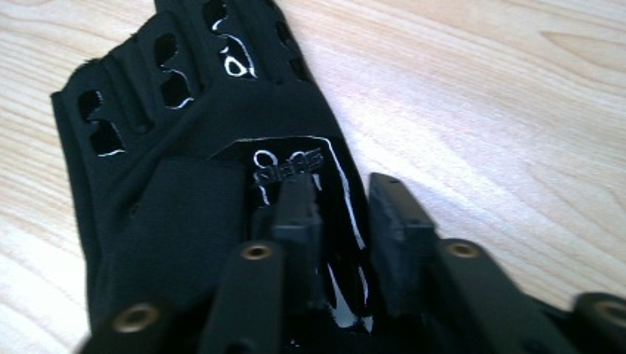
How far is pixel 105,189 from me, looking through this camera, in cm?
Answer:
11cm
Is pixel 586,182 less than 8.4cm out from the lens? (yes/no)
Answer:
no
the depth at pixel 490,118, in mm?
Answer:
120mm
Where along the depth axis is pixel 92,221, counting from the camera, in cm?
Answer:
11cm
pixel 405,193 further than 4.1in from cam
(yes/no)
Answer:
no
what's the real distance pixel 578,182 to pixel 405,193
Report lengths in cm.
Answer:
8cm
